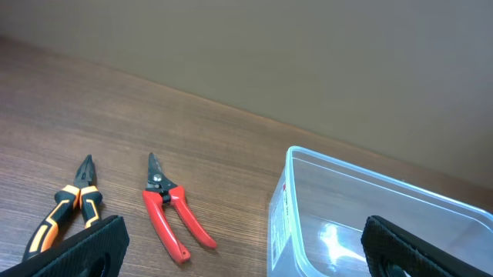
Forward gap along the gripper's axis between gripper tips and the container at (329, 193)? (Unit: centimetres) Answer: 21.0
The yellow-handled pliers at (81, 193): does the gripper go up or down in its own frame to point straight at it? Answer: down
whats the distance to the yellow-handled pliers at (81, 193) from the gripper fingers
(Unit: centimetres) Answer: 24.1
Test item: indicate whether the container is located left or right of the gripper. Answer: right
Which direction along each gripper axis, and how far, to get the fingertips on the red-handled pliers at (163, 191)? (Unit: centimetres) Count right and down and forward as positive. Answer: [-10.3, 12.2, 17.7]
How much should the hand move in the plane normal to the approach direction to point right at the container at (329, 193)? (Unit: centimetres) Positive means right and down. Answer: [11.5, 15.0]
